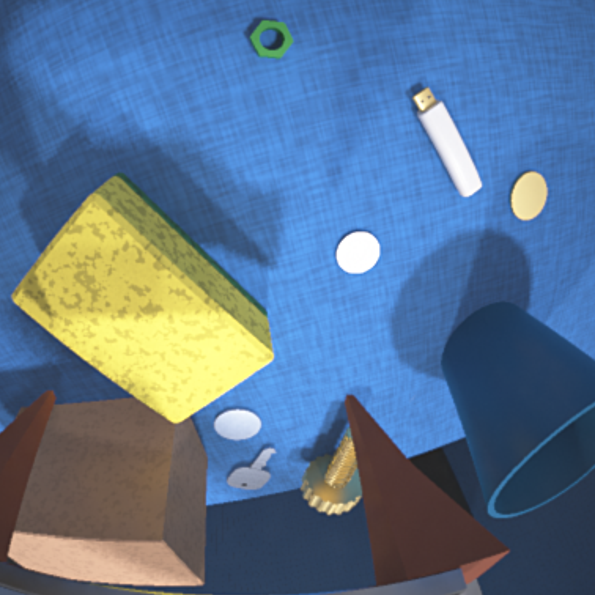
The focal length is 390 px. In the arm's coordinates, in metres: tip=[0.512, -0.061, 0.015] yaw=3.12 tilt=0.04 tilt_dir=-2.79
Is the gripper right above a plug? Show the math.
Plug: at (447, 142)
Where the gripper would land: (197, 353)
Offset right in the image ≈ 0.097 m
Offset up in the image ≈ 0.074 m
Image right, in the arm's axes = (cos(yaw), sin(yaw)) = (cos(3.12), sin(3.12)) = (-1.000, 0.022)
Image up, in the arm's axes = (-sin(yaw), cos(yaw)) = (-0.022, -1.000)
Move = offset right × image right + offset up × image up = 0.097 × (-1.000, 0.022) + 0.074 × (-0.022, -1.000) = (-0.099, -0.072) m
Goal = tip + move = (0.512, -0.061) + (-0.099, -0.072) = (0.413, -0.133) m
Length of the move = √((-0.099)² + (-0.072)²) = 0.122 m
Lined up (within 0.02 m)? 0.122 ≥ 0.02, so no
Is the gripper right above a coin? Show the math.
Coin: at (358, 252)
Where the gripper would land: (197, 353)
Offset right in the image ≈ 0.066 m
Offset up in the image ≈ 0.024 m
Image right, in the arm's axes = (cos(yaw), sin(yaw)) = (cos(3.12), sin(3.12)) = (-1.000, 0.022)
Image up, in the arm's axes = (-sin(yaw), cos(yaw)) = (-0.022, -1.000)
Move = offset right × image right + offset up × image up = 0.066 × (-1.000, 0.022) + 0.024 × (-0.022, -1.000) = (-0.067, -0.023) m
Goal = tip + move = (0.512, -0.061) + (-0.067, -0.023) = (0.445, -0.084) m
Length of the move = √((-0.067)² + (-0.023)²) = 0.071 m
Lined up (within 0.02 m)? 0.071 ≥ 0.02, so no
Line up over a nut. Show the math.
Nut: at (276, 29)
Where the gripper would land: (197, 353)
Offset right in the image ≈ 0.031 m
Offset up in the image ≈ 0.111 m
Image right, in the arm's axes = (cos(yaw), sin(yaw)) = (cos(3.12), sin(3.12)) = (-1.000, 0.022)
Image up, in the arm's axes = (-sin(yaw), cos(yaw)) = (-0.022, -1.000)
Move = offset right × image right + offset up × image up = 0.031 × (-1.000, 0.022) + 0.111 × (-0.022, -1.000) = (-0.033, -0.110) m
Goal = tip + move = (0.512, -0.061) + (-0.033, -0.110) = (0.479, -0.171) m
Length of the move = √((-0.033)² + (-0.110)²) = 0.115 m
Lined up before the move (within 0.02 m)? 0.115 ≥ 0.02, so no
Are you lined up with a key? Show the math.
Key: at (252, 471)
Where the gripper would land: (197, 353)
Offset right in the image ≈ 0.022 m
Offset up in the image ≈ -0.123 m
Image right, in the arm's axes = (cos(yaw), sin(yaw)) = (cos(3.12), sin(3.12)) = (-1.000, 0.022)
Image up, in the arm's axes = (-sin(yaw), cos(yaw)) = (-0.022, -1.000)
Move = offset right × image right + offset up × image up = 0.022 × (-1.000, 0.022) + (-0.123) × (-0.022, -1.000) = (-0.019, 0.123) m
Goal = tip + move = (0.512, -0.061) + (-0.019, 0.123) = (0.493, 0.062) m
Length of the move = √((-0.019)² + 0.123²) = 0.124 m
Lined up (within 0.02 m)? 0.124 ≥ 0.02, so no
